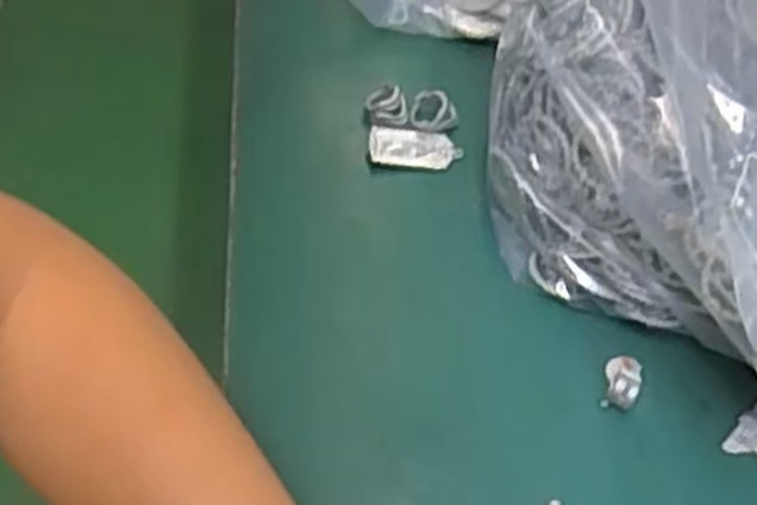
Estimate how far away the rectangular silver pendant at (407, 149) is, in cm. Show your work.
Edges: (367, 144), (459, 154)
True size ≈ 4.8 cm
Apparent size = sqrt((459 - 367)^2 + (154 - 144)^2) = 93 px
Focal length ≈ 1000 px
Depth = focal length * true size / apparent size = 1000 * 4.8 / 93 = 51.6 cm
